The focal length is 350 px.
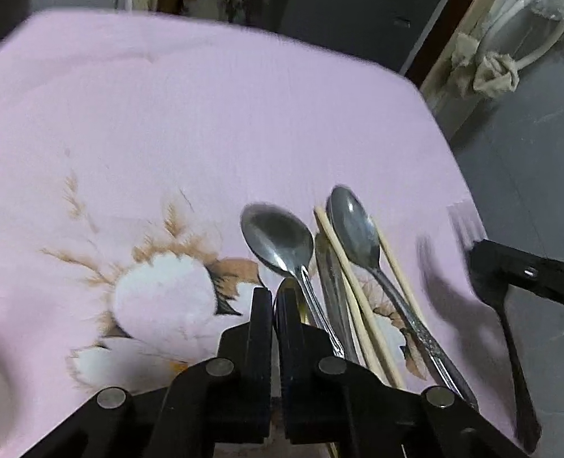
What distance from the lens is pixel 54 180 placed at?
172 mm

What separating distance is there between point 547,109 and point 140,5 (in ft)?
2.849

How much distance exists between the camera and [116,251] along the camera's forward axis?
16.7cm

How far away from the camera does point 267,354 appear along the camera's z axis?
0.085m

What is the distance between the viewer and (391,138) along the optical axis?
0.301m

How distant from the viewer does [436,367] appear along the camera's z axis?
0.186 meters

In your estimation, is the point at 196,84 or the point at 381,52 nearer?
the point at 196,84

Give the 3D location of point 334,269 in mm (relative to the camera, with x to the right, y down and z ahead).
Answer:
(31, 24, 204)

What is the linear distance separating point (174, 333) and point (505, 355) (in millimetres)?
230

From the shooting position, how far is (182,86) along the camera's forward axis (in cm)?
24.3

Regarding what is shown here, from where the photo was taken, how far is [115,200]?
0.182 meters

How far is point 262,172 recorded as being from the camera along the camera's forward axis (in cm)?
22.8

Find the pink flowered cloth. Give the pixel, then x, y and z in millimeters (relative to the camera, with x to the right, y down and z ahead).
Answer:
[136,132], at (-95, -63, 208)

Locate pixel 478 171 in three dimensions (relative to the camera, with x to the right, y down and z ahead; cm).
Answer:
(50.4, -14.2, 78.4)

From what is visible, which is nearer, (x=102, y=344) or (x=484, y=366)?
(x=102, y=344)

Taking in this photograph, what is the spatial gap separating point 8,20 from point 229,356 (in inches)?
30.93

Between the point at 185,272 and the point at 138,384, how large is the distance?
0.200ft

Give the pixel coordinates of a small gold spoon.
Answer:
(303,309)

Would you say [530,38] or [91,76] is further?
[530,38]
